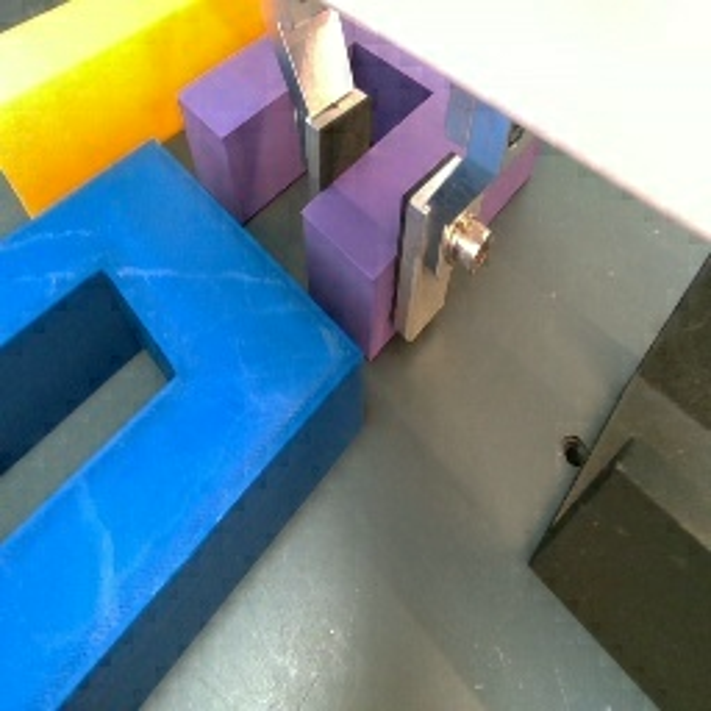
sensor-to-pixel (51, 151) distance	16.6 cm
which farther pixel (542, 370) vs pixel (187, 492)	Pixel (542, 370)
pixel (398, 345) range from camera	14.6 cm
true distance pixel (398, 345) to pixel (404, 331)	0.6 cm
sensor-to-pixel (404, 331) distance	15.0 cm
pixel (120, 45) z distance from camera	16.7 cm
